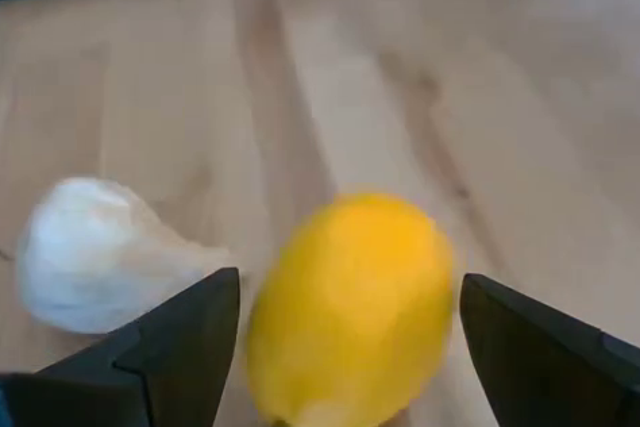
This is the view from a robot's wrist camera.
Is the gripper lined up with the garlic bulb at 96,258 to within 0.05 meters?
No.
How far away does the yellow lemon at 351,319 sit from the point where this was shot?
0.094 meters.
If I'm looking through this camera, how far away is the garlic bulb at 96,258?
0.119 meters.
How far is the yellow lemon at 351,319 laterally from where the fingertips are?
Left by 0.003 meters.
